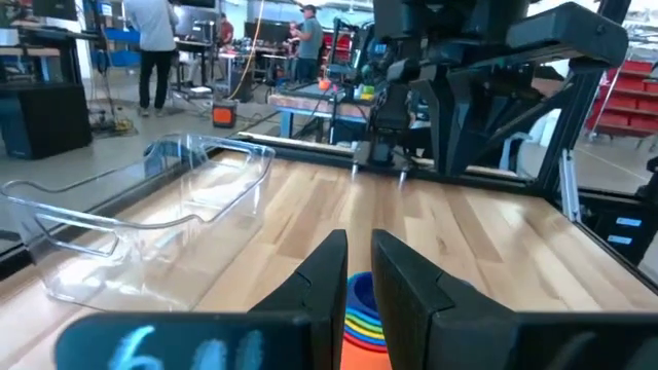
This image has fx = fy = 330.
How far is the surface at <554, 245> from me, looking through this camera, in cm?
52.0cm

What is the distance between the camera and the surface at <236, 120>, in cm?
392.2cm

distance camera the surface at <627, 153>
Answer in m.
4.042m

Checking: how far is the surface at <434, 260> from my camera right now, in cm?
44.4cm

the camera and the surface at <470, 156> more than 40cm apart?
Nope

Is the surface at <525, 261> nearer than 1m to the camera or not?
Yep

